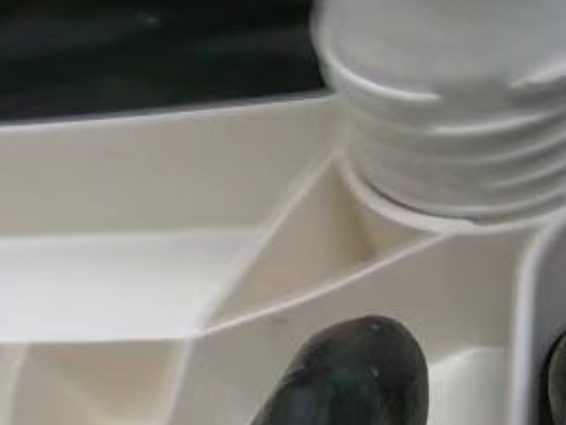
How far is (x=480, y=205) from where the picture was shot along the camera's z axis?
153mm

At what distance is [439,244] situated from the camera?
15.5 cm

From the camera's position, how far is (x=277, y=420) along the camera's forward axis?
0.07m

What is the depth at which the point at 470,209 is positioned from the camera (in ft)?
0.51

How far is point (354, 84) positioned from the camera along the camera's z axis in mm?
147

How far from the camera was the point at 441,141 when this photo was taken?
142 mm

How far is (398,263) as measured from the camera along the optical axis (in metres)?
0.16

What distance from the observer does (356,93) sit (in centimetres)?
14.8
